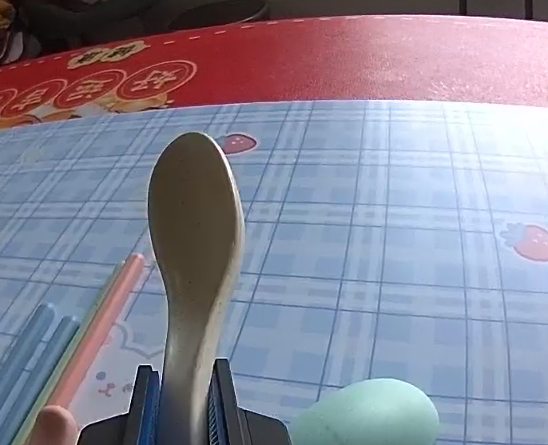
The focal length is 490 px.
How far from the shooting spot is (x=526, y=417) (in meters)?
0.139

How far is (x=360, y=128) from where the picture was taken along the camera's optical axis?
29.2 centimetres

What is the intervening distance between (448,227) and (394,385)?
9.3 centimetres

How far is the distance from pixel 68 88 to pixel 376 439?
1.441 feet

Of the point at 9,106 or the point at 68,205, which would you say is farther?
the point at 9,106

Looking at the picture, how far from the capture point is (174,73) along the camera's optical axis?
1.379 feet

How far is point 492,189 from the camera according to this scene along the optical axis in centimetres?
23.1

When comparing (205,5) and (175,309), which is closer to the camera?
(175,309)

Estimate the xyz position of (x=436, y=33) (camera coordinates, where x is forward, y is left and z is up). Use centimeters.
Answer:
(41.0, -15.2, 17.1)

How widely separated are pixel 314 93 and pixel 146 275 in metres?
0.188

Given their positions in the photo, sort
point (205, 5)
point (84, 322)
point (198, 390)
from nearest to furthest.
1. point (198, 390)
2. point (84, 322)
3. point (205, 5)

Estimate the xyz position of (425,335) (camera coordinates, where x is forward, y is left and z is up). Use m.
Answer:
(0.172, -0.056, -0.039)

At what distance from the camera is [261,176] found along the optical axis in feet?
0.873

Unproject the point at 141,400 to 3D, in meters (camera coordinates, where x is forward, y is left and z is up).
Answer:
(0.096, 0.027, -0.037)

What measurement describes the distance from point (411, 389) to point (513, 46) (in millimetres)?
348

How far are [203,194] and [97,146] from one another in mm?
218

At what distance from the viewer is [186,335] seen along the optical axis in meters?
0.116

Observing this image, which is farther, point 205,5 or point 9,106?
point 205,5

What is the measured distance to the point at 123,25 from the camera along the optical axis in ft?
3.469

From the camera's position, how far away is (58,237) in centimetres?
25.1

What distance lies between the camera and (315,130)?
297 mm

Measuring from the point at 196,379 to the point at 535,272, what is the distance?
5.99 inches

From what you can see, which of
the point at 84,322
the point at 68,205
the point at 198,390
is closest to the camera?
the point at 198,390
